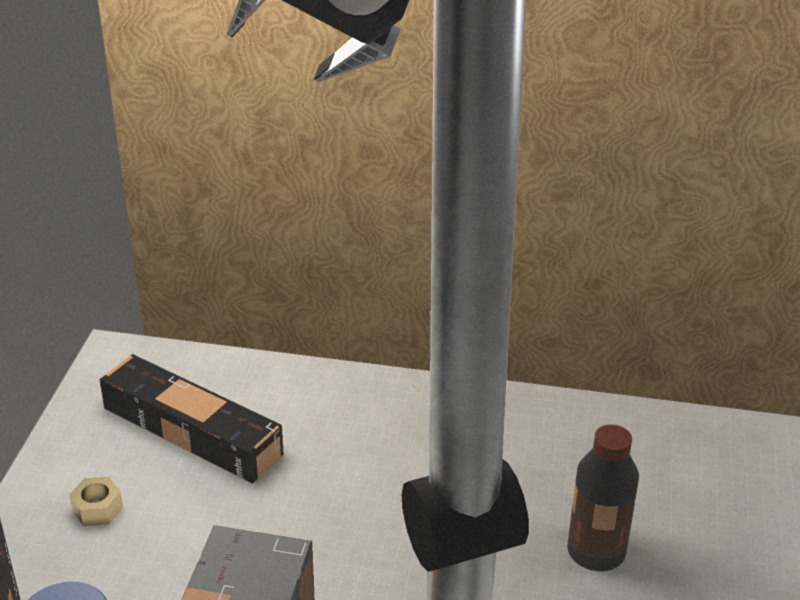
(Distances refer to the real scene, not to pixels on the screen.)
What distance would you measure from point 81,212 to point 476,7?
266.1cm

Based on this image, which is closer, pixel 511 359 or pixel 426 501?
pixel 426 501

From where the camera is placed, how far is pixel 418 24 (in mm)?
1245

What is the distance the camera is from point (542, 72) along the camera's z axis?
125.1 centimetres

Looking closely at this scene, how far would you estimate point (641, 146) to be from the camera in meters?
1.280

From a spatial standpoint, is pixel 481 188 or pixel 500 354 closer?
pixel 481 188

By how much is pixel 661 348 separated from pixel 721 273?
0.388ft

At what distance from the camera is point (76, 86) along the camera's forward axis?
12.154 feet

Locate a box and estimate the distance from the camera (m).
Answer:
(193,417), 1.183 m

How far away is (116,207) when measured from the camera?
319.7 cm

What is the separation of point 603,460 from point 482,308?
1.083ft

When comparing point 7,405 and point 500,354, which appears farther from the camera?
point 7,405

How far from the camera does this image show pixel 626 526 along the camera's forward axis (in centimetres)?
107.0

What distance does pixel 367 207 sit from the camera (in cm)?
138.0

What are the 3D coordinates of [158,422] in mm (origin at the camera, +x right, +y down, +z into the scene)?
(-225, 114, 1206)

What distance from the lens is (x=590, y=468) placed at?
41.08 inches

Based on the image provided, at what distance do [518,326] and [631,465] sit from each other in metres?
0.413

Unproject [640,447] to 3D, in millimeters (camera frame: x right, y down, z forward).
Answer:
(226, 139, 1215)
